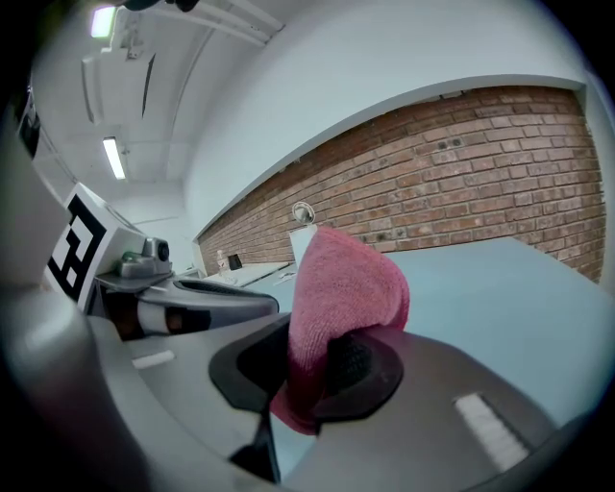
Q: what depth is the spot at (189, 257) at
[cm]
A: 289.5 centimetres.
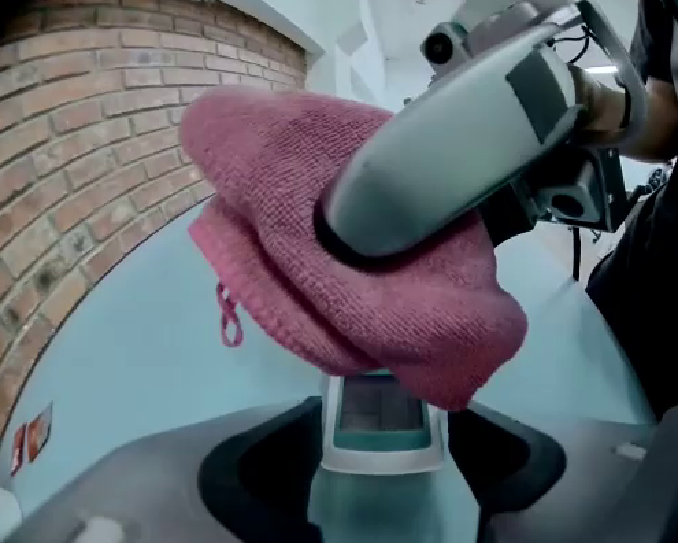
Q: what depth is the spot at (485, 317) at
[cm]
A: 5.6 centimetres.
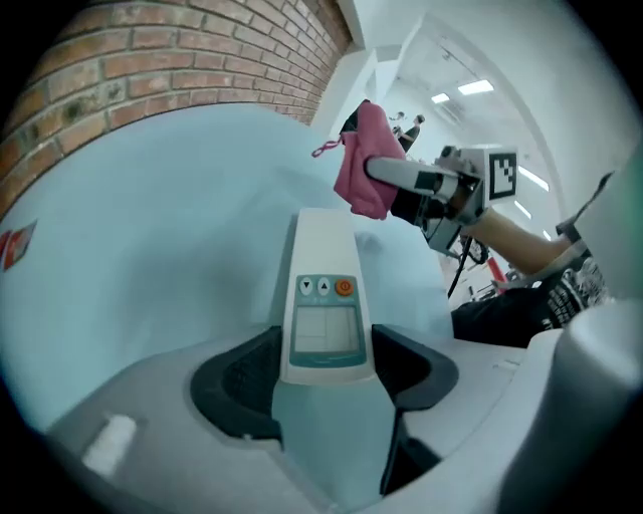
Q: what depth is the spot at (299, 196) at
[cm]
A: 19.9 centimetres.
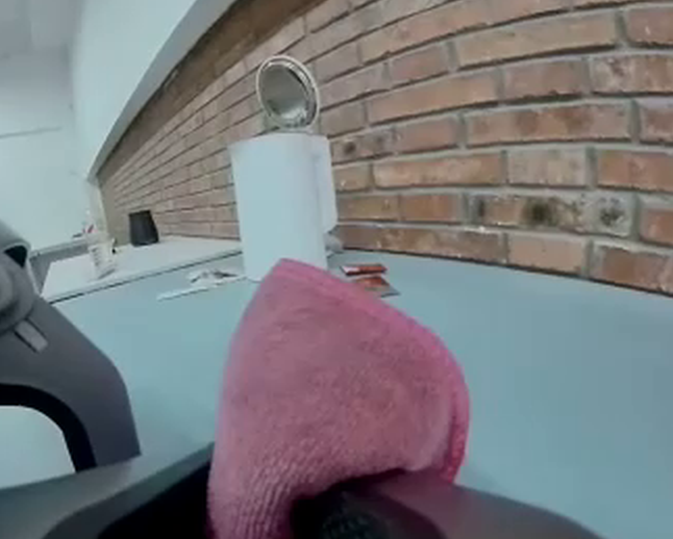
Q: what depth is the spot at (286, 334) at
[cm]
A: 9.8 centimetres.
